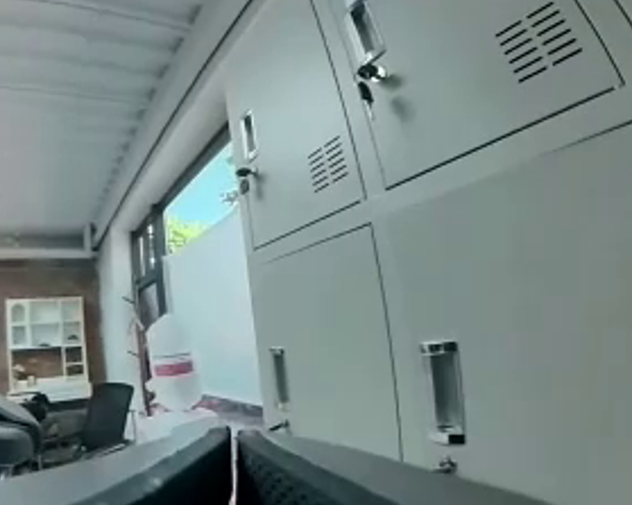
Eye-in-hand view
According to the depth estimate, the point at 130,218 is 3375 mm from the camera.
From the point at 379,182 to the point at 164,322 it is 1500 mm.
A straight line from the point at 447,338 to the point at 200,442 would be 324 mm long.
